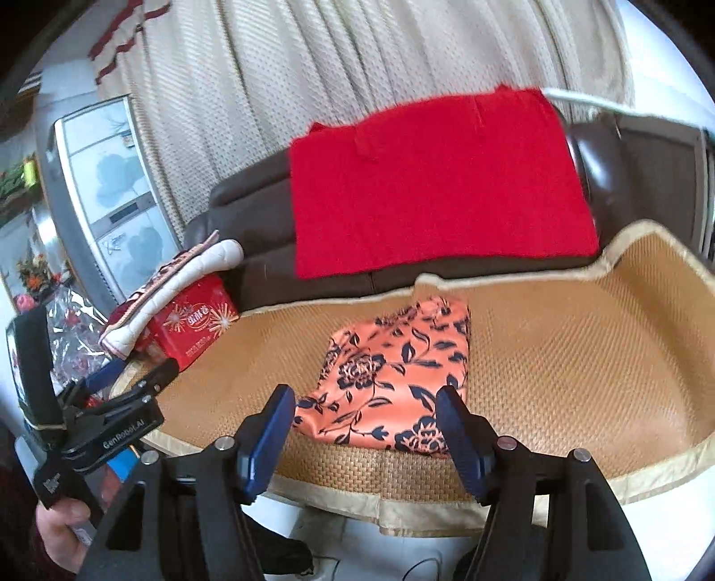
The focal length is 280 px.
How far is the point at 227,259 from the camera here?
0.81 metres

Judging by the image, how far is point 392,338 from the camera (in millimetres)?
451

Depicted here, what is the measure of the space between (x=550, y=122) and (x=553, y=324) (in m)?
0.61

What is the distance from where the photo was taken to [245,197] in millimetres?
945

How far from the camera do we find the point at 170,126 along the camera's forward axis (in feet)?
3.04

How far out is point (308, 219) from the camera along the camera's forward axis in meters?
0.83

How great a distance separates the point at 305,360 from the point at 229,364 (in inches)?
9.24

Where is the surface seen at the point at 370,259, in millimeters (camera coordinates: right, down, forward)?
(31, -145, 777)

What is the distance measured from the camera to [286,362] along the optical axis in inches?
23.51

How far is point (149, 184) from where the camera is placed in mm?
1103

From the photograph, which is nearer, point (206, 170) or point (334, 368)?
point (334, 368)

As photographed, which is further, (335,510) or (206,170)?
(206,170)

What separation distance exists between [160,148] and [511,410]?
1.76 meters

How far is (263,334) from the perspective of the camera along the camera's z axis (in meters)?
0.74

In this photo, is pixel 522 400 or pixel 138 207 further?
pixel 138 207

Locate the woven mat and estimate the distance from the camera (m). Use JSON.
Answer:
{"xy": [559, 358], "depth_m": 0.359}

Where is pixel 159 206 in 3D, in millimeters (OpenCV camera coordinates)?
(-1127, -585, 1167)

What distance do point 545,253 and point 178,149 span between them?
1625 millimetres
